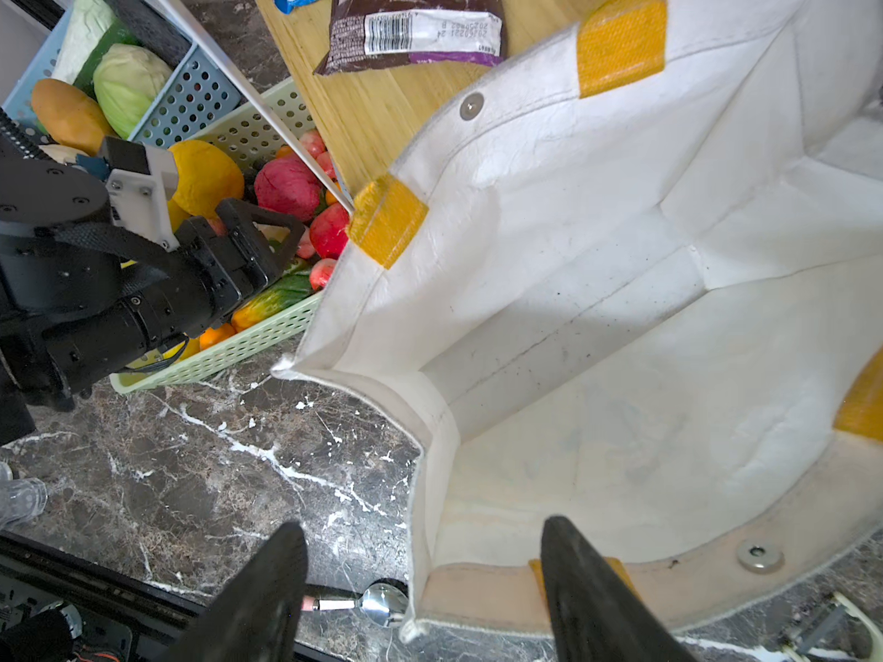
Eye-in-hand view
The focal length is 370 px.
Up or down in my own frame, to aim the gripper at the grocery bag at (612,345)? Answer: The gripper should go down.
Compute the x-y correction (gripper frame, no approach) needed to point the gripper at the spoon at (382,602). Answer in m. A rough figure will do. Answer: Go 0.04 meters left and 0.29 meters down.
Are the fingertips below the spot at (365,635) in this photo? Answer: No.
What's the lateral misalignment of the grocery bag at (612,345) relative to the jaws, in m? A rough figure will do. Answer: It comes to 0.18 meters right.
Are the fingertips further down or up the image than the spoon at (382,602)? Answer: The fingertips are further up in the image.
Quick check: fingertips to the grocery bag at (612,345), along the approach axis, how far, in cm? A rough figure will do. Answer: 23 centimeters or so.
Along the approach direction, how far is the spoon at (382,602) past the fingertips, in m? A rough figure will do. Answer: About 0.14 meters along the axis.
